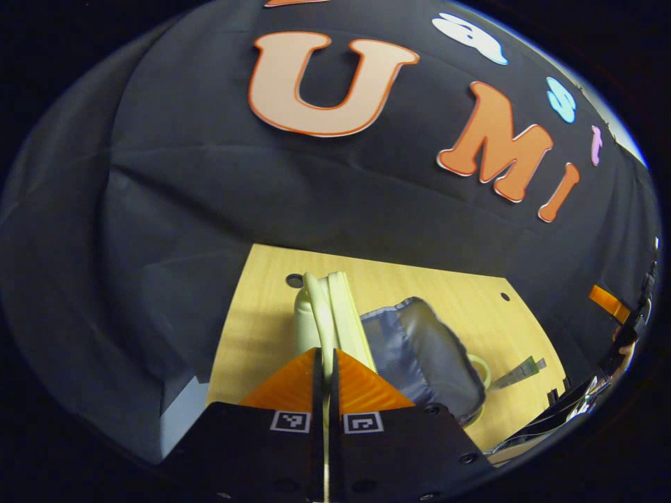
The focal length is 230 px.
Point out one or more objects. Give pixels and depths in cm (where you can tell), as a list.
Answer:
- slim grey-green product [520, 370]
- small pale-yellow suitcase [433, 356]
- wooden table [258, 336]: 42.7 cm

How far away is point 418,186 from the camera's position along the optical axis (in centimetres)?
51.2

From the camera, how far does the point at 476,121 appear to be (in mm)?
344

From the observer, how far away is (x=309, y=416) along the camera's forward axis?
2.48 inches

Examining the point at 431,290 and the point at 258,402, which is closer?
the point at 258,402

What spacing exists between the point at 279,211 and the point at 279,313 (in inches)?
11.33

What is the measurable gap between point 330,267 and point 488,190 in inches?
21.10

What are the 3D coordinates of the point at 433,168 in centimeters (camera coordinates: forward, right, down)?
(46.1, 23.4, -22.2)

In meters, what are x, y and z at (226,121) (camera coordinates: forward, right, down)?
(0.341, -0.217, -0.300)

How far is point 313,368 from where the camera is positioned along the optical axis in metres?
0.111

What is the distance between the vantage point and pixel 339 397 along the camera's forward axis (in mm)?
84

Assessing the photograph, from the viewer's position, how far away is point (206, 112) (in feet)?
1.022

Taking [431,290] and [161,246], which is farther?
[431,290]

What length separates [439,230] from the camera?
621mm

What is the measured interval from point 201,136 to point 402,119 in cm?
41.6

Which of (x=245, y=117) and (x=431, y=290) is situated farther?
(x=431, y=290)

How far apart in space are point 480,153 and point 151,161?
0.784 metres

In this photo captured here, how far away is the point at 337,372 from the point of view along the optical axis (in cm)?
10.9
